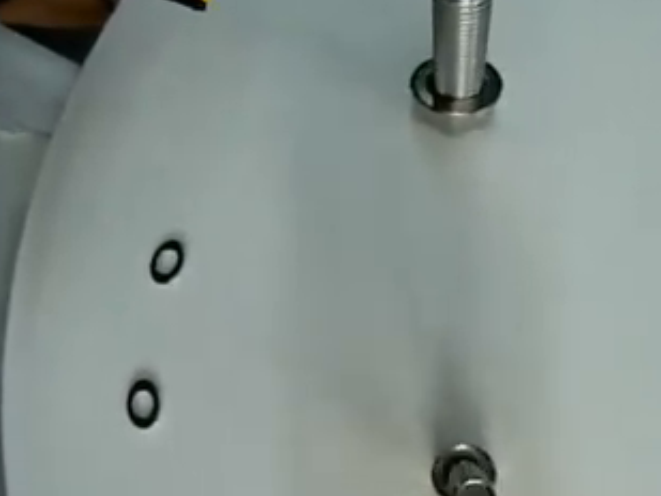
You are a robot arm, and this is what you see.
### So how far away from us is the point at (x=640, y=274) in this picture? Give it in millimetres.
136 millimetres.

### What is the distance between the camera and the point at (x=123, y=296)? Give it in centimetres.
18.7 centimetres.

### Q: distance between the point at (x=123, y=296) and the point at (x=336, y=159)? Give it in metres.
0.108 metres.

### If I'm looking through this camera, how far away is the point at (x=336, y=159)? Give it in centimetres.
18.4 centimetres.

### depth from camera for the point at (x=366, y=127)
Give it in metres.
0.188 metres.

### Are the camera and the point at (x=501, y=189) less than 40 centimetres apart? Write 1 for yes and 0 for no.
1

